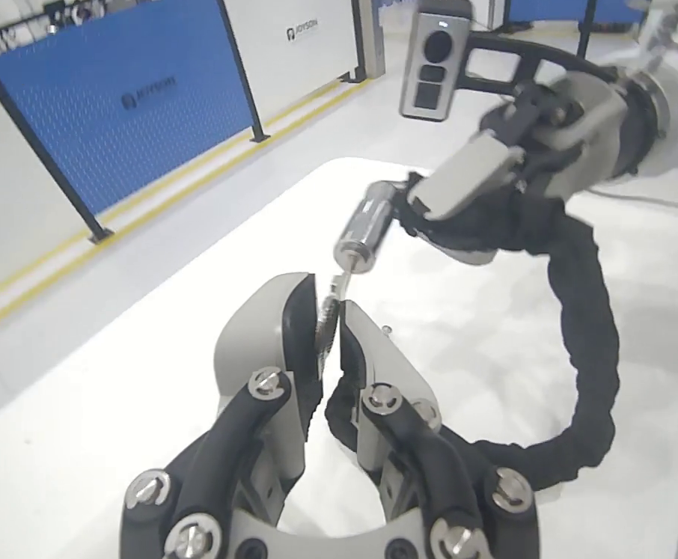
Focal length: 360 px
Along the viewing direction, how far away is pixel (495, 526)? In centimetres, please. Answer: 6.4
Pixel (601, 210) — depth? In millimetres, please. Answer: 482
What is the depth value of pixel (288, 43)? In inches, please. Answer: 110.8
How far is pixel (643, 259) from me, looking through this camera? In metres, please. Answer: 0.409
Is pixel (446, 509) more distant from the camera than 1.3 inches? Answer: yes
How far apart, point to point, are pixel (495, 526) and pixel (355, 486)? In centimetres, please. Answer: 24.2
